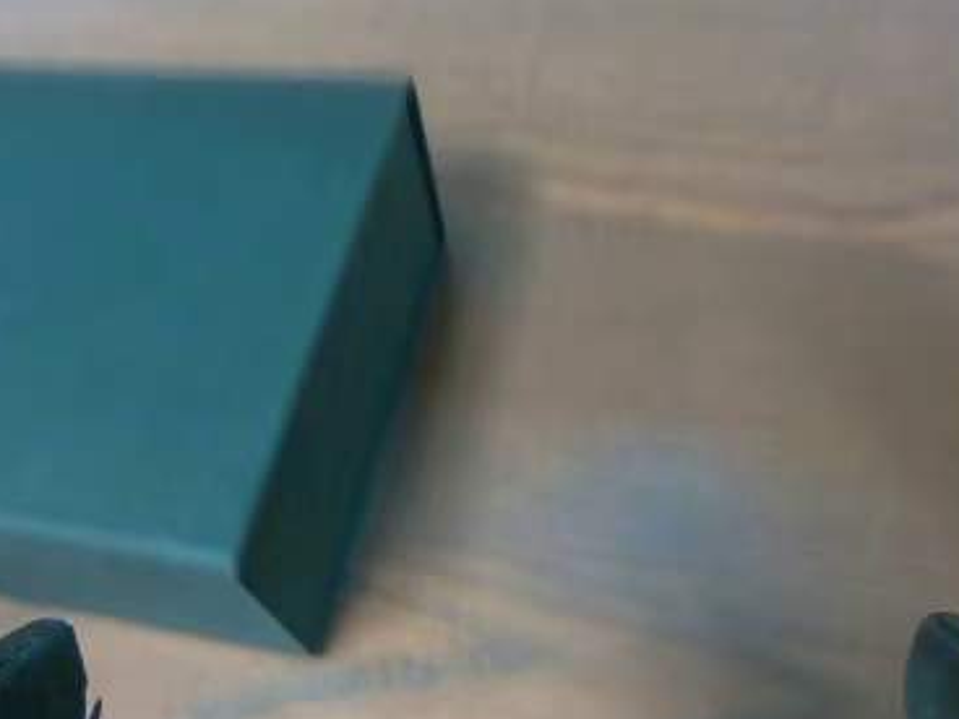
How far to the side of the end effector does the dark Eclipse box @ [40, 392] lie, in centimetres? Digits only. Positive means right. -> -12.5
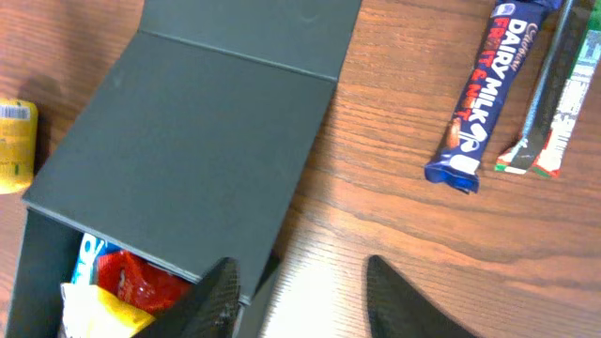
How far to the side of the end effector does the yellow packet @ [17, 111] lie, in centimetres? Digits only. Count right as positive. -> -27.5
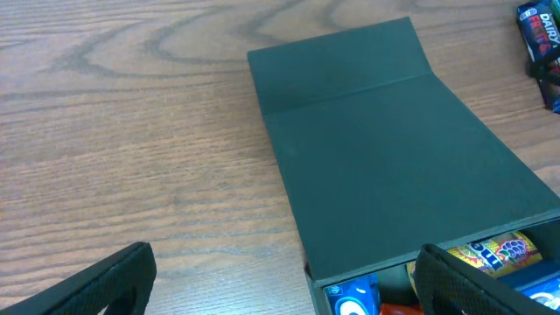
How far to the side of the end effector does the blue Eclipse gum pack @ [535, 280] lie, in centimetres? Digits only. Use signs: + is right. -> +18.3
